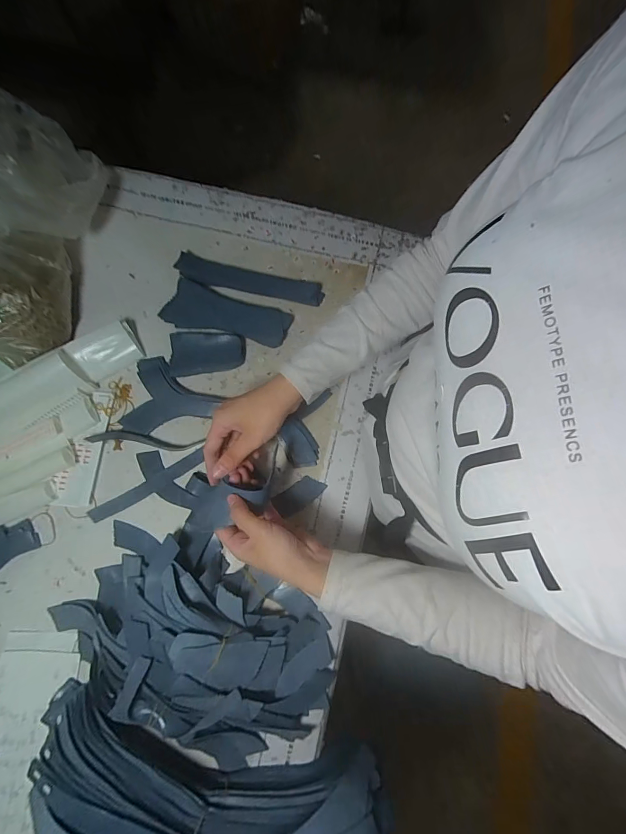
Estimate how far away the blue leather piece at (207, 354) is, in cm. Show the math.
Edges: (170, 355), (245, 351)
True span ≈ 10.0 cm
Apparent span = √((245 - 170)² + (355 - 351)²) = 75 px
Focal length ≈ 360 px
Distance = focal length · true span / apparent span = 360 · 10.0 / 75 = 48.0 cm
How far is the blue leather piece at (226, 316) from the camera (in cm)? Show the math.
Edges: (168, 301), (285, 339)
True span ≈ 16.7 cm
Apparent span = √((285 - 168)² + (339 - 301)²) = 123 px
Distance = focal length · true span / apparent span = 360 · 16.7 / 123 = 48.9 cm
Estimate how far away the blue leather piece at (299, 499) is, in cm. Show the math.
Edges: (278, 514), (324, 483)
True span ≈ 6.9 cm
Apparent span = √((324 - 278)² + (514 - 483)²) = 55 px
Distance = focal length · true span / apparent span = 360 · 6.9 / 55 = 45.2 cm
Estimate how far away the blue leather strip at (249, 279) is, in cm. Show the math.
Edges: (175, 263), (323, 299)
True span ≈ 21.1 cm
Apparent span = √((323 - 175)² + (299 - 263)²) = 152 px
Distance = focal length · true span / apparent span = 360 · 21.1 / 152 = 50.0 cm
